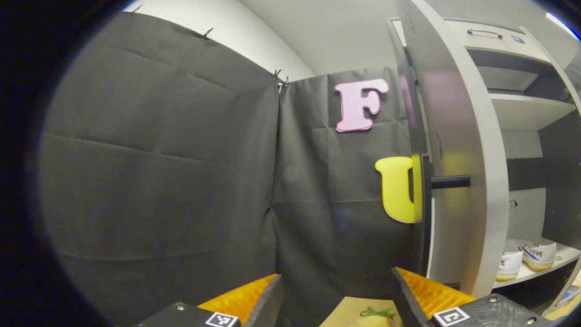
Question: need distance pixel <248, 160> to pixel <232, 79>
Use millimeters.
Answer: 495 millimetres

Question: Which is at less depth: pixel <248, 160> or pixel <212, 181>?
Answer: pixel <212, 181>

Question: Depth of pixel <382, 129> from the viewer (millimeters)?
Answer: 907 millimetres

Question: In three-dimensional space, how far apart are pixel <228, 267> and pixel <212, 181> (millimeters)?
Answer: 423 millimetres

